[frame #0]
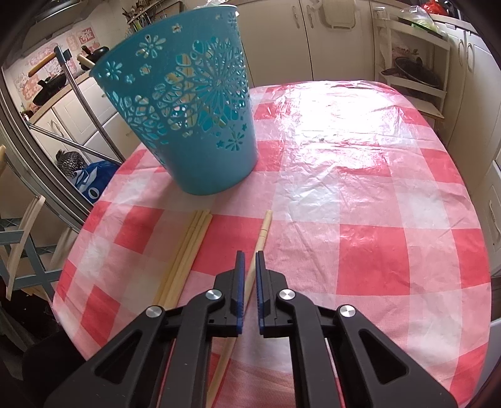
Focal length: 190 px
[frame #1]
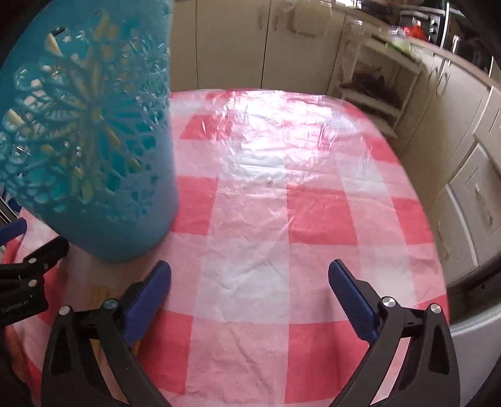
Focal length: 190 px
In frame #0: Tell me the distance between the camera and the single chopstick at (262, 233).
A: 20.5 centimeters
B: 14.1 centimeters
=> B: 14.1 centimeters
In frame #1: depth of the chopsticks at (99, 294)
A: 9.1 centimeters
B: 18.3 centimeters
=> A: 9.1 centimeters
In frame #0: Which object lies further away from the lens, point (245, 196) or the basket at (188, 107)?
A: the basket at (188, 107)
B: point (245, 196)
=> B: point (245, 196)
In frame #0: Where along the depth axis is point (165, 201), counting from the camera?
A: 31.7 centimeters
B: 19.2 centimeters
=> B: 19.2 centimeters
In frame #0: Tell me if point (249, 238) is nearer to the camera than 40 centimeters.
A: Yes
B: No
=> A: Yes
